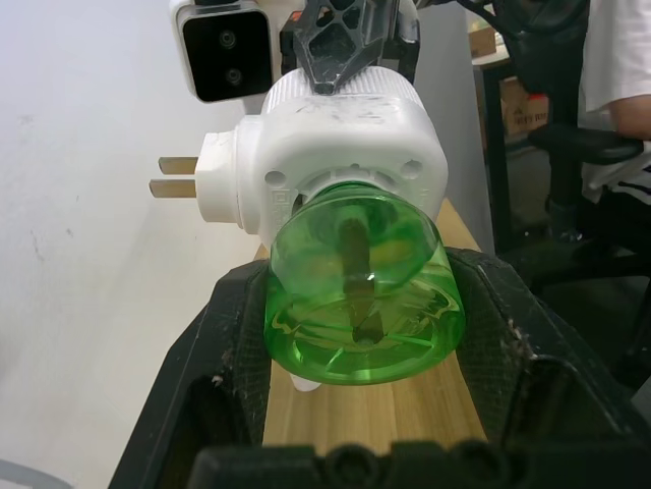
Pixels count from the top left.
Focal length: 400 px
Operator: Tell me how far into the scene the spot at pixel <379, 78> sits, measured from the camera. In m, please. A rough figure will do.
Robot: 0.12 meters
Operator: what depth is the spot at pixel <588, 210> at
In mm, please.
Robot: 929 millimeters
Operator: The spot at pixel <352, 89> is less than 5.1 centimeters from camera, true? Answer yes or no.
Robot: No
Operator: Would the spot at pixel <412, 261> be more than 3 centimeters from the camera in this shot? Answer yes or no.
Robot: Yes
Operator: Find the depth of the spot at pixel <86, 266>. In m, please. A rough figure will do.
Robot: 0.35 meters
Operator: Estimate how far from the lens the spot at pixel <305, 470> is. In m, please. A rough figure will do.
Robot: 0.05 meters
